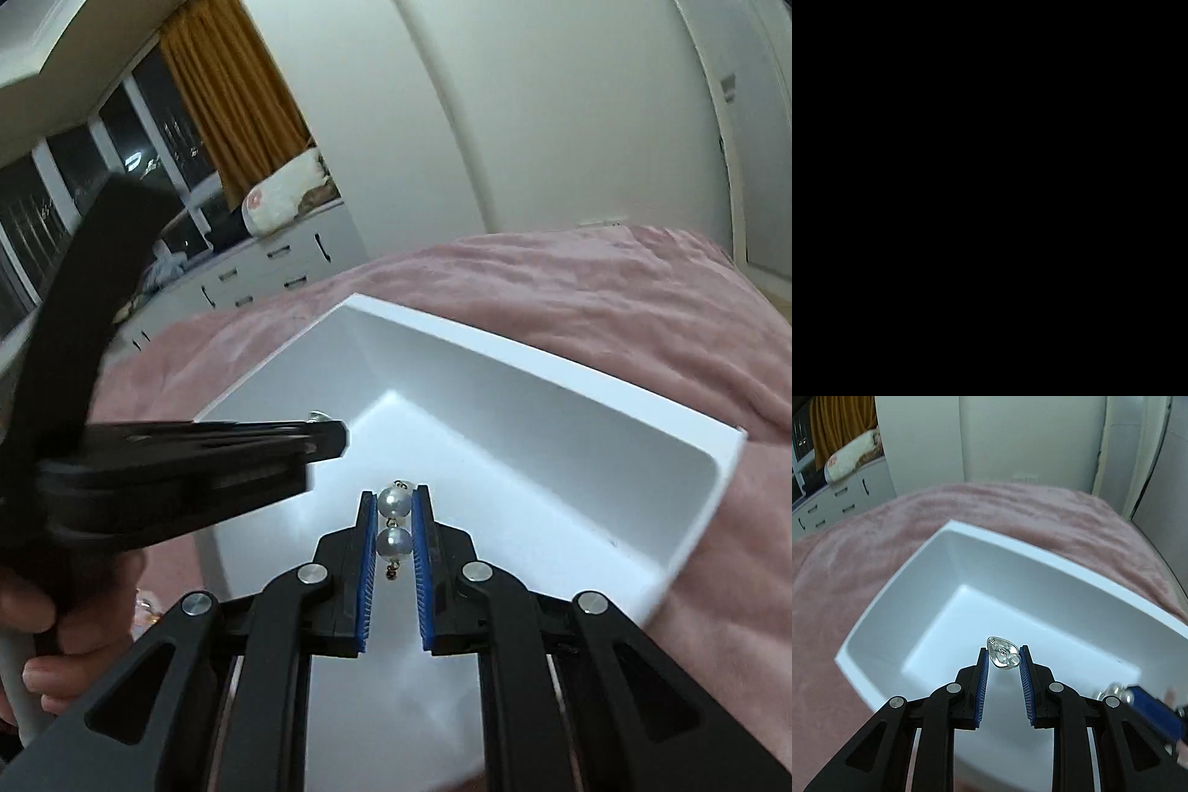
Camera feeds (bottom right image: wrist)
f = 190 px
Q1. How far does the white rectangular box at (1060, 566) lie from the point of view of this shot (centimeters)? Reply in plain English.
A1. From the viewpoint of this photo, the white rectangular box at (1060, 566) is 14.6 centimetres away.

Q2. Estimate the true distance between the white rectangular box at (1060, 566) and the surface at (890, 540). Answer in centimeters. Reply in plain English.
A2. The distance separating the white rectangular box at (1060, 566) and the surface at (890, 540) is roughly 31.1 centimetres.

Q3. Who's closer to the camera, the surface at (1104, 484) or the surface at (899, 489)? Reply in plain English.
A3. Between the surface at (1104, 484) and the surface at (899, 489), the one more in the foreground is the surface at (899, 489).

